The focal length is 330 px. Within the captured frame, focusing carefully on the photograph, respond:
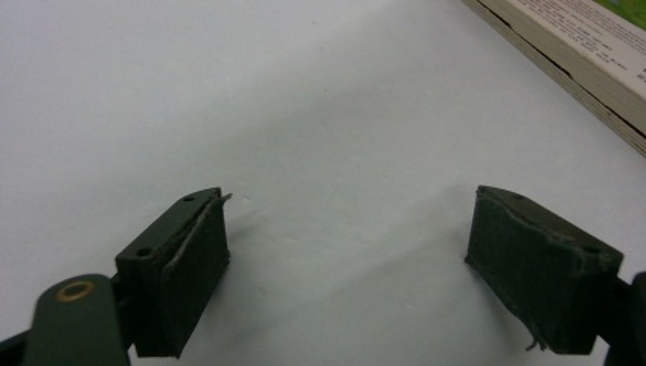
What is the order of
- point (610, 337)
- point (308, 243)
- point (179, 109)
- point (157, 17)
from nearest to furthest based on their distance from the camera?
1. point (610, 337)
2. point (308, 243)
3. point (179, 109)
4. point (157, 17)

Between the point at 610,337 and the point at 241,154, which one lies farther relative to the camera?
the point at 241,154

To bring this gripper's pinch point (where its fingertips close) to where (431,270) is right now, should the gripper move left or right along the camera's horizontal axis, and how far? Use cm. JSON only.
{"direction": "right", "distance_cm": 2.4}

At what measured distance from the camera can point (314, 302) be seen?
0.098m

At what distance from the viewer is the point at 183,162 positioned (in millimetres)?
118

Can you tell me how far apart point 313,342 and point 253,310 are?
19 millimetres

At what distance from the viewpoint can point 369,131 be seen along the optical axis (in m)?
0.125

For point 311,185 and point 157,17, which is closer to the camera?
point 311,185

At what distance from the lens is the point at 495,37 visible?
0.491 feet

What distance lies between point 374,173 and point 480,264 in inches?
1.79

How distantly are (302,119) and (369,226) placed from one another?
4.9 cm

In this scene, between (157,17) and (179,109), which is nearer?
(179,109)

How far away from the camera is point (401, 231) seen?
4.26 inches

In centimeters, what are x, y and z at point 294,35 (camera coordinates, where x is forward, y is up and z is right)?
(14.8, 6.6, -1.3)

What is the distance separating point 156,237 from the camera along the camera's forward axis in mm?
65

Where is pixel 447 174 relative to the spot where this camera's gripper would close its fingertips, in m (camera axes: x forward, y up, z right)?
(0.004, 0.011, 0.035)

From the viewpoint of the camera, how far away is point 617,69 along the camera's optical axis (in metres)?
0.120

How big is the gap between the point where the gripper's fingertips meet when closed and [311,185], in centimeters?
1.5

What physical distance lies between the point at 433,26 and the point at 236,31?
0.090 meters

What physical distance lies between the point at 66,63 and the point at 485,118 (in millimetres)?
174

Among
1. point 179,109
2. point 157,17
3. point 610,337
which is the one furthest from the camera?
point 157,17

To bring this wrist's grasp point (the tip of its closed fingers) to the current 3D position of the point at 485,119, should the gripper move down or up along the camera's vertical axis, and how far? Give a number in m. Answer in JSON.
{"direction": "up", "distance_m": 0.032}

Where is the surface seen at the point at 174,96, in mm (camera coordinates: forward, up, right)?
(132, 35, -59)

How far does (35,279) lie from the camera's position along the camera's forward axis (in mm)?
99

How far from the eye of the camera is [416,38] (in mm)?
149

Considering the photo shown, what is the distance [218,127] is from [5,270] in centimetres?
7.9

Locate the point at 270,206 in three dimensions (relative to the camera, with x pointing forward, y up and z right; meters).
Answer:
(0.111, -0.008, -0.018)
